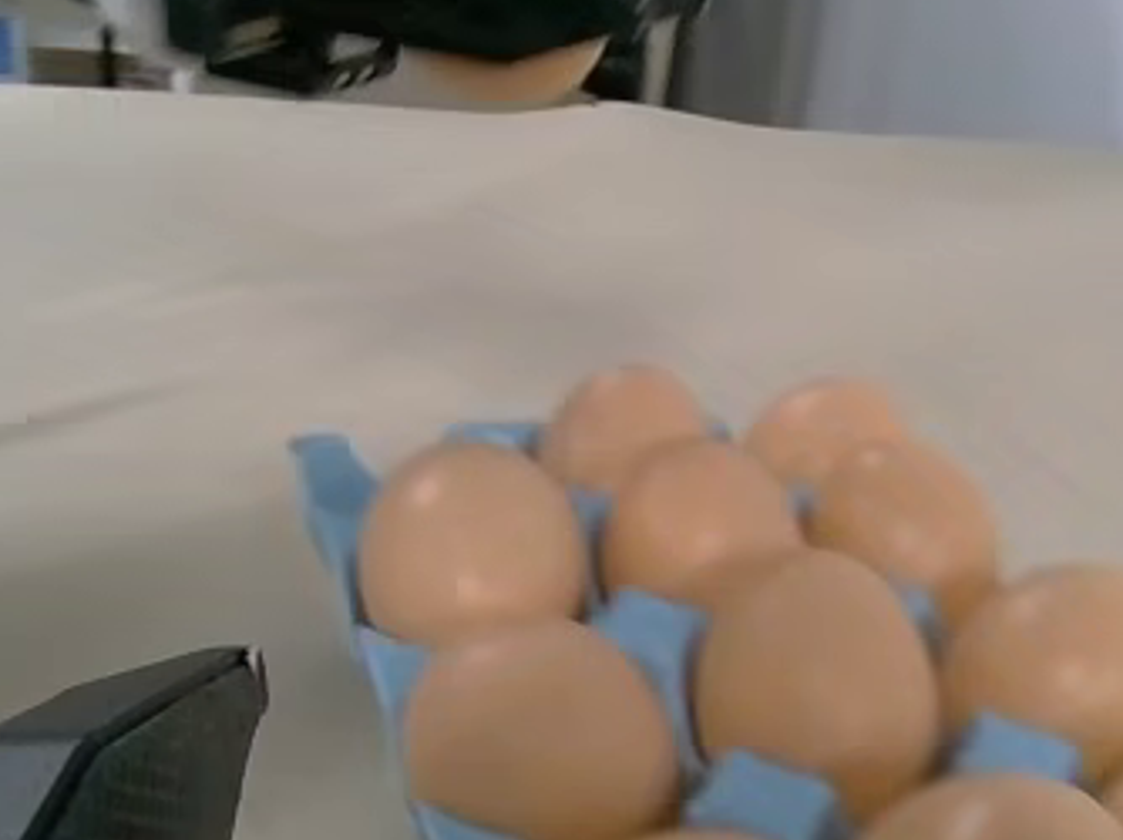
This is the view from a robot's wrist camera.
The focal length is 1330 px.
1. For my lab report, what is the width of the smooth tan-orange egg @ column 543, row 744?
1.7 in
2. distance from camera to the smooth tan-orange egg @ column 543, row 744?
7.9 in
